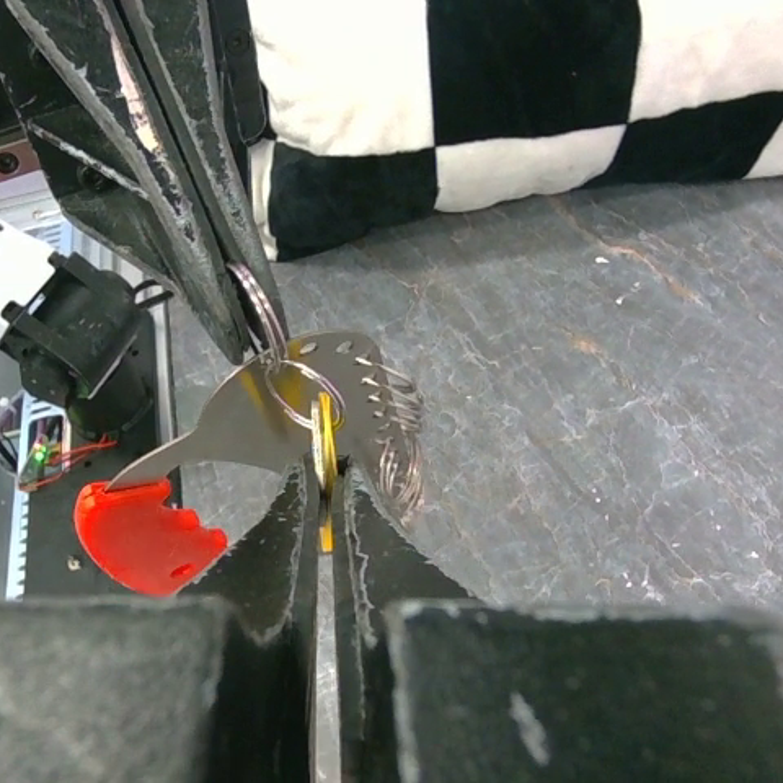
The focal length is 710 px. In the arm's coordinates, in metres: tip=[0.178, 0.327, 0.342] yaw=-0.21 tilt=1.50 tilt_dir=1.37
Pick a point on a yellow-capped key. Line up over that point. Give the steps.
Yellow-capped key: pixel (322, 437)
Going straight down, the gripper lands at: (328, 473)
Offset right in the image ≈ 0.000 m
Offset up in the image ≈ -0.001 m
Image right, in the arm's axes = (cos(yaw), sin(yaw)) = (cos(-0.21), sin(-0.21)) = (0.978, -0.208)
Image up, in the arm's axes = (-sin(yaw), cos(yaw)) = (0.208, 0.978)
Move = offset right × image right + offset up × image up = 0.000 × (0.978, -0.208) + (-0.001) × (0.208, 0.978) = (0.000, -0.001) m
Target = tip + move = (0.178, 0.327) + (0.000, -0.001) = (0.178, 0.326) m
Length of the move = √(0.000² + (-0.001)²) = 0.001 m
Lined up to begin with (within 0.02 m)? 0.001 < 0.02, so yes
